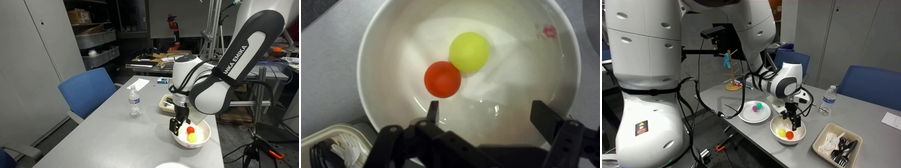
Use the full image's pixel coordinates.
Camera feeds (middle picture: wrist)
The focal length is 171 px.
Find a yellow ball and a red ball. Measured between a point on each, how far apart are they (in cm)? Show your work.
Yellow ball: pixel (469, 52), depth ~ 16.9 cm
Red ball: pixel (442, 79), depth ~ 17.3 cm
Gap across the image ~ 3.7 cm
Depth gap = 17.3 - 16.9 = 0.4 cm
Total distance = sqrt(gap across the image**2 + depth gap**2) = sqrt(3.7**2 + 0.4**2) = 3.7 cm
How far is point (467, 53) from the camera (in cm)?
16.9
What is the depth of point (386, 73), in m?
0.179
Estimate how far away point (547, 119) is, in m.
0.131
